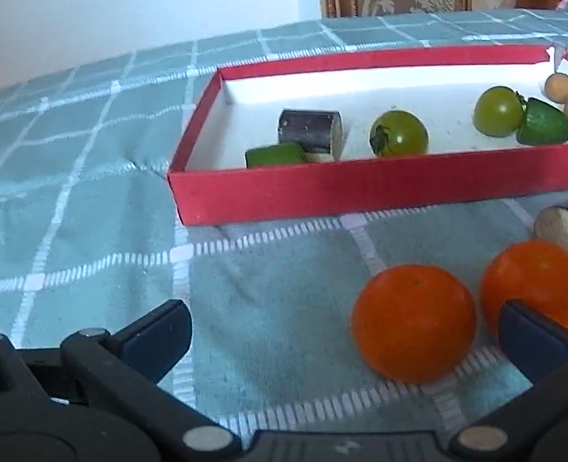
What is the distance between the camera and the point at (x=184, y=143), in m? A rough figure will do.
I'd estimate 0.27m.

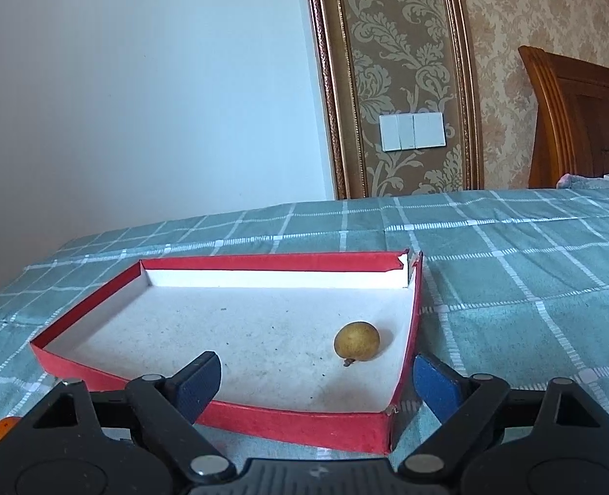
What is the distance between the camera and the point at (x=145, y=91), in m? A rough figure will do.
I'd estimate 0.79m.

